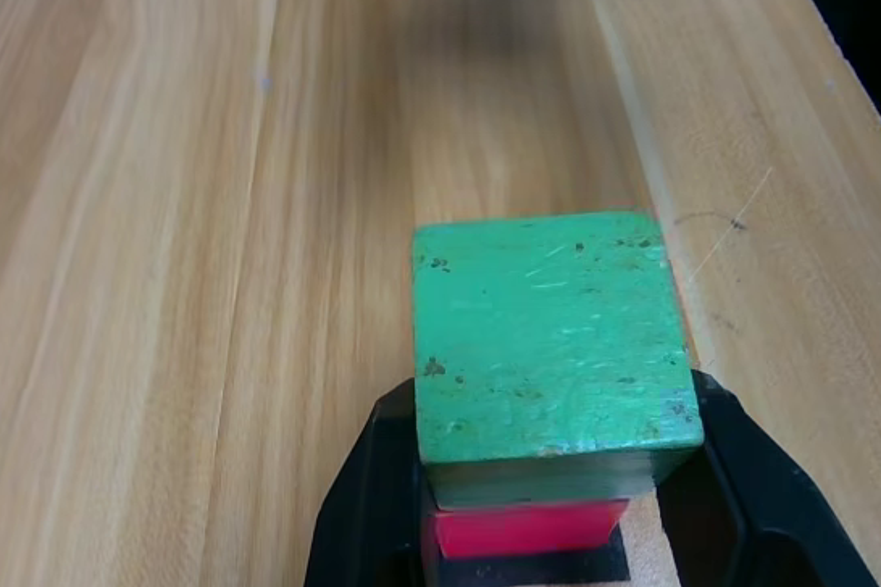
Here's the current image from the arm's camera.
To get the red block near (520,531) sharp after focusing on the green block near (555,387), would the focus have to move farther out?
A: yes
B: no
A

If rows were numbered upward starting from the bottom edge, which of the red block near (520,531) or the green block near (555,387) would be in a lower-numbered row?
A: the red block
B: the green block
A

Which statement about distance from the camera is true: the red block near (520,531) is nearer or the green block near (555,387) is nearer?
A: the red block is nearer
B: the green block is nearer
B

